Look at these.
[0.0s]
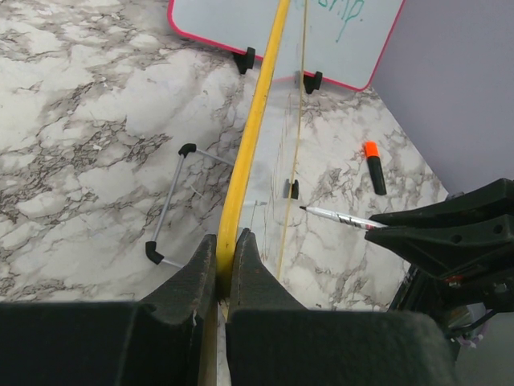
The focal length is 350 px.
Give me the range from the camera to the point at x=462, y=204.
about 30.9cm
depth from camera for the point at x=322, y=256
about 49.3cm
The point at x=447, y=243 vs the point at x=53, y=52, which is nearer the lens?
the point at x=447, y=243
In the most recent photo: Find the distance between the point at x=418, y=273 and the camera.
about 59.2cm
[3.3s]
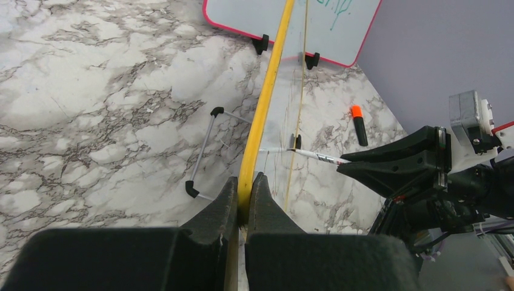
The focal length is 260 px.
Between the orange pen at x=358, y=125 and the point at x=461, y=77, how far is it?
about 30.7cm
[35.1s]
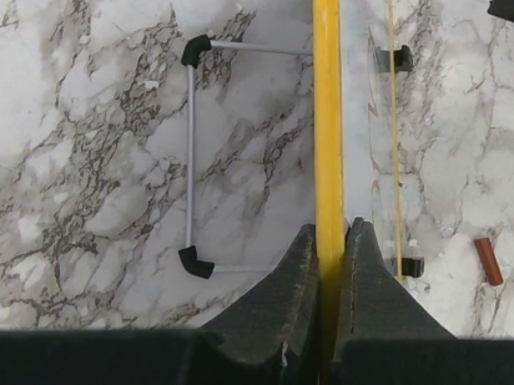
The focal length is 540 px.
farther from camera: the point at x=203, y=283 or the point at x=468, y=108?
the point at x=468, y=108
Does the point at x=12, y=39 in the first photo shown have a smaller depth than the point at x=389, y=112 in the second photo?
yep
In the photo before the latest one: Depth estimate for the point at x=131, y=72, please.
about 37.6cm
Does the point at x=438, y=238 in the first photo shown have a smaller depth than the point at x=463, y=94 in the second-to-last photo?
nope
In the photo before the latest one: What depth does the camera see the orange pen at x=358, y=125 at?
about 64.0cm
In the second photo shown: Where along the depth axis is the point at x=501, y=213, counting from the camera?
about 30.5cm
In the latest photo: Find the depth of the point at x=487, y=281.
about 42.6cm
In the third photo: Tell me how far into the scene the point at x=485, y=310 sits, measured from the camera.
about 42.2cm
